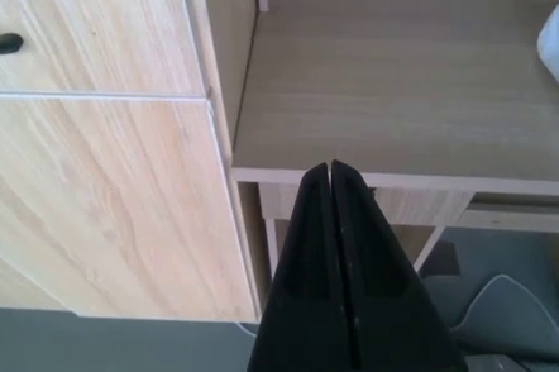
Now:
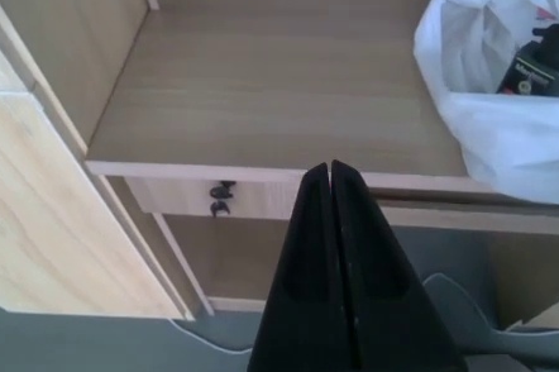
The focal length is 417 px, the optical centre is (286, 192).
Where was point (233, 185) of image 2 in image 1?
[374, 191]
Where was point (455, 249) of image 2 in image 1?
[517, 251]
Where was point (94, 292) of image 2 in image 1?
[176, 297]
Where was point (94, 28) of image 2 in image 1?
[237, 32]
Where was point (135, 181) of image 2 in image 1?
[268, 187]
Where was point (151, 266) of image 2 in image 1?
[247, 271]
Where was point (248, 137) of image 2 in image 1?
[392, 143]
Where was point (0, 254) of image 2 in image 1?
[97, 260]
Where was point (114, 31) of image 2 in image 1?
[244, 34]
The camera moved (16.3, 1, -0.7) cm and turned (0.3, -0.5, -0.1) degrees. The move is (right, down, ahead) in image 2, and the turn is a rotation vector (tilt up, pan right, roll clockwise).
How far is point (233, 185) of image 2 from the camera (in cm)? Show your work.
Match in image 1: (374, 191)
Lens distortion: small
Without the rotation = (374, 191) rotated by (-0.3, 0.5, 0.1) degrees = (378, 193)
Disparity in x = 378 - 233 = 145 px
Pixels from centre = 378 - 286 = 92 px
Depth = (focal length · move right - pixels from centre · move ahead) / disparity = (417 · 16.3 - 92 · (-0.7)) / 145 = (6797.1 - (-64.4)) / 145 = 6861.5 / 145 = 47.3 cm
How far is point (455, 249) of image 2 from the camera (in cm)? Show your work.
Match in image 1: (517, 251)
Lens distortion: small
Without the rotation = (517, 251) rotated by (-0.3, 0.5, 0.1) degrees = (522, 254)
Disparity in x = 522 - 455 = 67 px
Pixels from centre = 522 - 286 = 236 px
Depth = (focal length · move right - pixels from centre · move ahead) / disparity = (417 · 16.3 - 236 · (-0.7)) / 67 = (6797.1 - (-165.2)) / 67 = 6962.3 / 67 = 103.9 cm
